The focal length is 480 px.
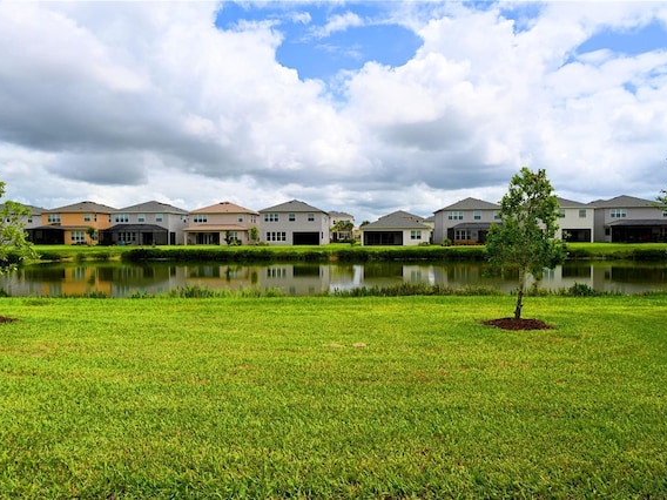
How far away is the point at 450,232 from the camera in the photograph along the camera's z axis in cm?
6289

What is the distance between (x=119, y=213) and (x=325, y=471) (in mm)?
72573

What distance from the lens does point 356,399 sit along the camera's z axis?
19.9ft

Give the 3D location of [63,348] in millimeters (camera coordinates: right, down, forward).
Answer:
(-4976, 1812, 8928)

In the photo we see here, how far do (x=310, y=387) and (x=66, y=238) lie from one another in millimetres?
71360

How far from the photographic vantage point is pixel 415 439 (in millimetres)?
4941

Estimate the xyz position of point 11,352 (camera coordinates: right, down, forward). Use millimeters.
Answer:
(-5760, 1837, 8636)

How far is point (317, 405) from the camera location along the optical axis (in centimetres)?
583

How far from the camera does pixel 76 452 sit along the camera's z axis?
4.72 metres

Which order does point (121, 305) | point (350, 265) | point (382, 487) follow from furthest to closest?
1. point (350, 265)
2. point (121, 305)
3. point (382, 487)

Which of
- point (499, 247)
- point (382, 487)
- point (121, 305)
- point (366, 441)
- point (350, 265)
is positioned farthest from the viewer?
point (350, 265)

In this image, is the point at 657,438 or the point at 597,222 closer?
the point at 657,438

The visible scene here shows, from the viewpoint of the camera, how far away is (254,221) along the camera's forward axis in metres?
68.9

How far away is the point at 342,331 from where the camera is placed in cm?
1052

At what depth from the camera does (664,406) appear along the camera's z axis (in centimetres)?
580

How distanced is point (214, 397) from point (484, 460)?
10.9 feet

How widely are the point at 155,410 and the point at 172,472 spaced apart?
60.1 inches

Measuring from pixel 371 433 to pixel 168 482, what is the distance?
204cm

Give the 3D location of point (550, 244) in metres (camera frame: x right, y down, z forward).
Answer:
(5.26, -0.13, 11.79)

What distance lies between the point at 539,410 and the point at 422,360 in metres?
2.42

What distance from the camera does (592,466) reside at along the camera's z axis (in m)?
4.43

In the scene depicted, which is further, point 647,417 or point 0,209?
point 0,209
